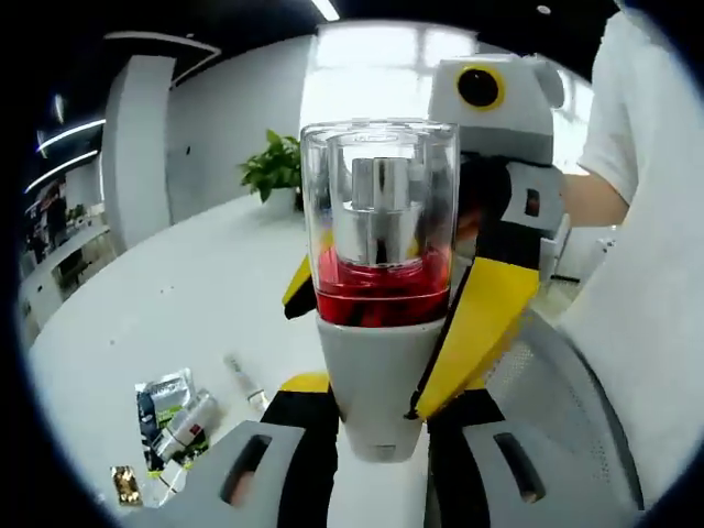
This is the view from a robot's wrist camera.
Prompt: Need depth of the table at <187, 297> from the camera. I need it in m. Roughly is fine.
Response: 0.39

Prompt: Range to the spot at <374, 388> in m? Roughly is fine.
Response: 0.07

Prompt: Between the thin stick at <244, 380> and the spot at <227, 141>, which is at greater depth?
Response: spot at <227, 141>

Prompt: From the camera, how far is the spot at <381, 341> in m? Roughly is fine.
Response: 0.06

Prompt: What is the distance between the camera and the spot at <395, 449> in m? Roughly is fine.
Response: 0.09

